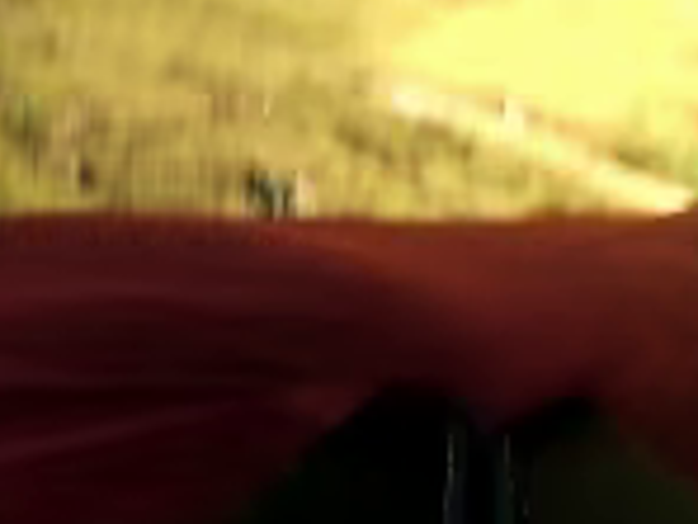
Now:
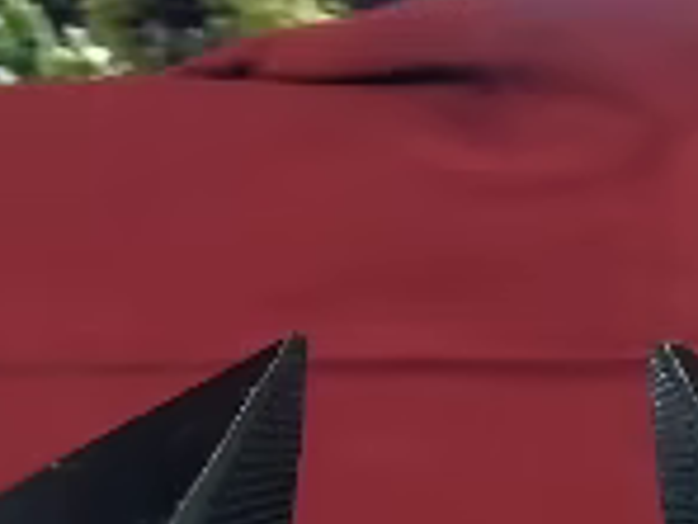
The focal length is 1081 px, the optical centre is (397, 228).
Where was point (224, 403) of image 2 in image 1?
on the gripper
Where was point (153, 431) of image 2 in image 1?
on the gripper
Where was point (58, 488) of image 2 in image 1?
on the gripper
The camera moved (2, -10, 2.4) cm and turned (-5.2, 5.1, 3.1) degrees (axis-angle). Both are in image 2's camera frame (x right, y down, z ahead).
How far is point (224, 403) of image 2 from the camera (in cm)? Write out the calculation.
Match in image 1: it moves with the camera, so can't triangulate
Depth ≈ 14.7 cm
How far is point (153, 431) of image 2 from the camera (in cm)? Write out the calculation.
Match in image 1: it moves with the camera, so can't triangulate
Depth ≈ 13.6 cm
